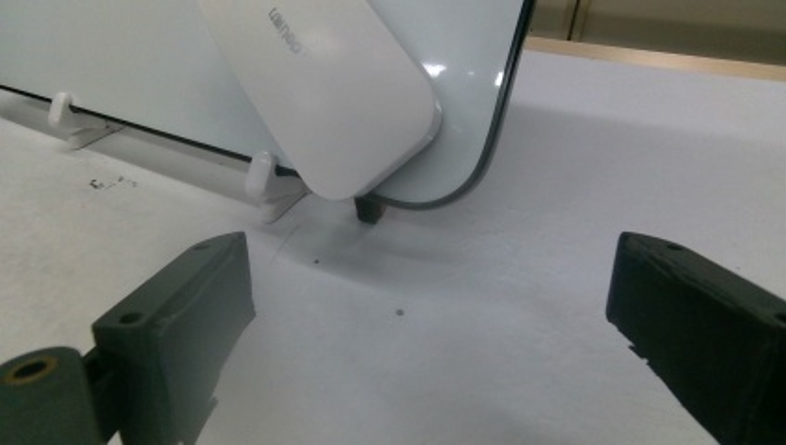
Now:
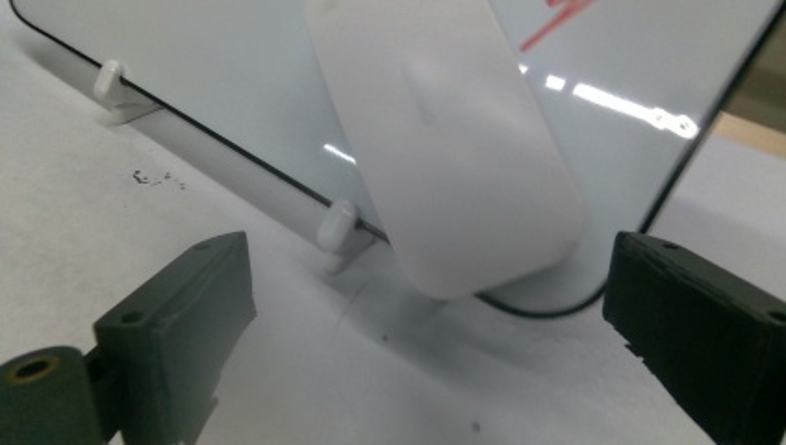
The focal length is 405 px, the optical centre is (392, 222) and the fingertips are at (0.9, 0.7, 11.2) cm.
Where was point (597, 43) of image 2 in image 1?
out of view
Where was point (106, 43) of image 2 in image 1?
[54, 81]
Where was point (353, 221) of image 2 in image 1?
[272, 168]
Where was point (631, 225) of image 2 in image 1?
[487, 99]
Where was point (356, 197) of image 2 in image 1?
[271, 146]
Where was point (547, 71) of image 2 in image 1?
out of view
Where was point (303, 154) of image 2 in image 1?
[225, 126]
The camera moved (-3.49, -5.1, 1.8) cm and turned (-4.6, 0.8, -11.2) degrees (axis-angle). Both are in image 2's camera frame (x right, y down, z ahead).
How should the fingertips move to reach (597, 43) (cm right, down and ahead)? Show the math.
Same point in image 1: out of view, so can't triangulate
Estimated depth ≈ 13.3 cm
Right of the camera = (x − centre x) × depth / focal length = (597 − 392) × 13.3 / 405 = 6.7 cm
Down from the camera = (y − centre y) × depth / focal length = (43 − 222) × 13.3 / 405 = -5.9 cm
Offset = (right, down, depth) − fingertips = (6.7, -5.9, 13.3) − (0.9, 0.7, 11.2) = (5.8, -6.6, 2.1) cm
Is that point where the fingertips would close? no
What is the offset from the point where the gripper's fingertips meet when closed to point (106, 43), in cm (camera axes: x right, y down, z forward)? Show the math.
Same point in image 1: (54, 81)
Lens distortion: small
With the camera's turn undone = (54, 81) rotated by (4.6, -0.8, 11.2) degrees = (70, -26)
Disparity in y = -26 − 43 = -69 px
Pixels from centre = -26 − 222 = -248 px
Depth = (focal length × move down − pixels from centre × move ahead) / disparity = (405 × (-5.1) − (-248) × 1.8) / (-69) = (-2065.5 − (-446.4)) / (-69) = -1619.1 / (-69) = 23.5 cm
Right of the camera ≈ -16.8 cm
Down from the camera ≈ -10.5 cm
Offset = (right, down, depth) − fingertips = (-16.8, -10.5, 23.5) − (0.9, 0.7, 11.2) = (-17.7, -11.2, 12.3) cm
Is that point where the fingertips would close? no
